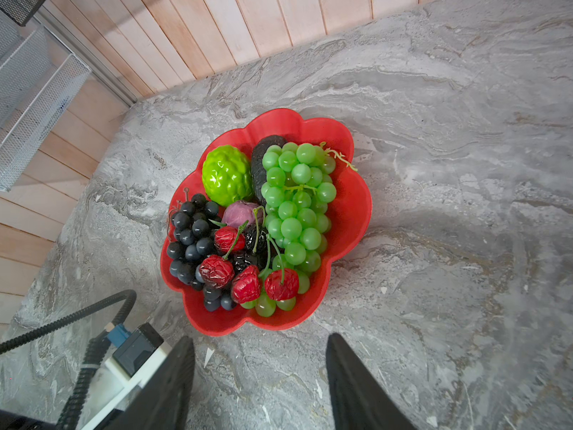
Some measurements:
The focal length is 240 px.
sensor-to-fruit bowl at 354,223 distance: 8.7 in
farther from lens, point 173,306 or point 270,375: Point 173,306
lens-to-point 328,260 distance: 8.1 in
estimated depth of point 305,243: 8.3 in
